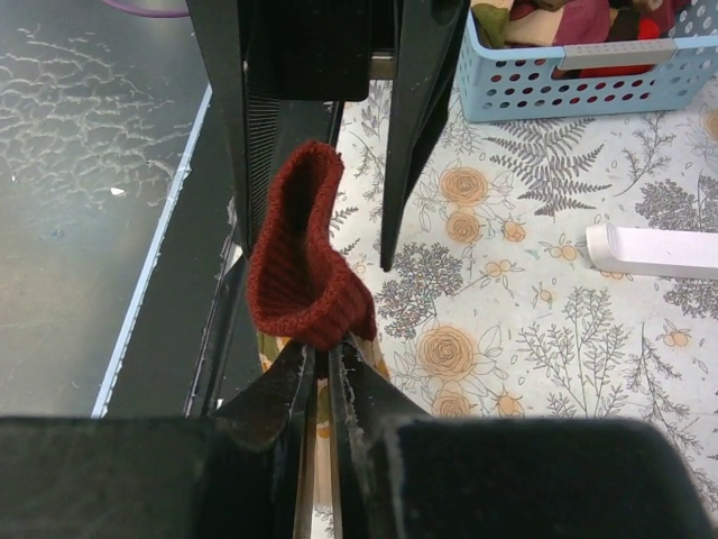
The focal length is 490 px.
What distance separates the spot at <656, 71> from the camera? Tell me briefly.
Looking through the camera, the spot at <656, 71> is about 40.1 cm away.
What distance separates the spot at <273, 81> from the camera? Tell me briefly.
Looking through the camera, the spot at <273, 81> is about 18.9 cm away.
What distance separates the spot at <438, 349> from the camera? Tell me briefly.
Looking through the camera, the spot at <438, 349> is about 35.4 cm away.
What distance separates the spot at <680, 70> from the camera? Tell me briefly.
Looking through the camera, the spot at <680, 70> is about 40.1 cm away.
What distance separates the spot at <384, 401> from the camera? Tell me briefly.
Looking through the camera, the spot at <384, 401> is about 8.7 cm away.
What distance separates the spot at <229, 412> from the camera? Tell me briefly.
Looking through the camera, the spot at <229, 412> is about 8.2 cm away.
